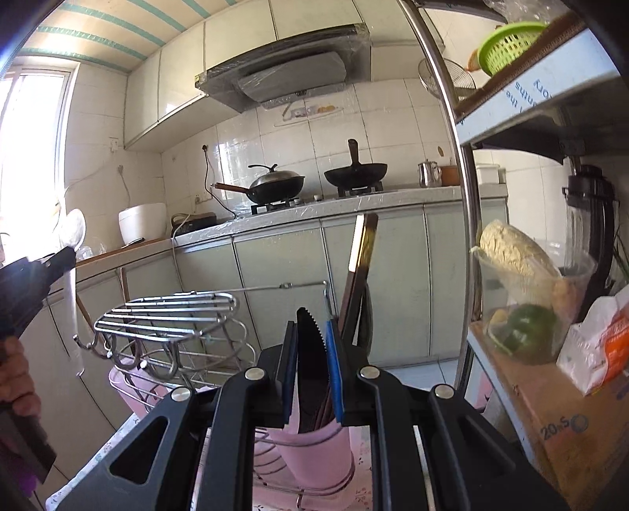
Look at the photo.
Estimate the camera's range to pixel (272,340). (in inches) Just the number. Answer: 43.2
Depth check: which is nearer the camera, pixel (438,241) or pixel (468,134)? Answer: pixel (468,134)
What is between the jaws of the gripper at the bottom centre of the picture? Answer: A black serrated knife
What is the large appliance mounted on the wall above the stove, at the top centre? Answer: A range hood
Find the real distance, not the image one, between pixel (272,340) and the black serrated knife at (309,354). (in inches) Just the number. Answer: 41.1
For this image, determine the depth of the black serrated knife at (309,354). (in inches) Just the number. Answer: 4.6
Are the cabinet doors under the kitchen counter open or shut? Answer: The cabinet doors under the counter are shut.
